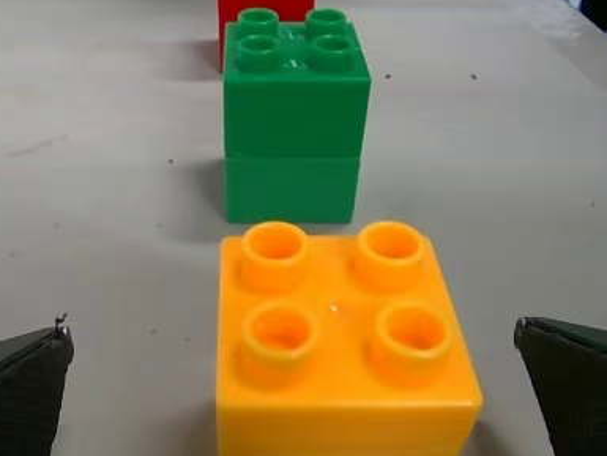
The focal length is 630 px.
Set the gripper width for the green cube at [295, 78]: how wide is it? No need to be exact.
approximately 0.03 metres

Can you measure the yellow-orange cube at [352, 398] to the green cube at [295, 78]? No need to be exact.
approximately 0.08 metres

Quick one: depth of the yellow-orange cube at [352, 398]? No need to be exact.
approximately 0.07 metres

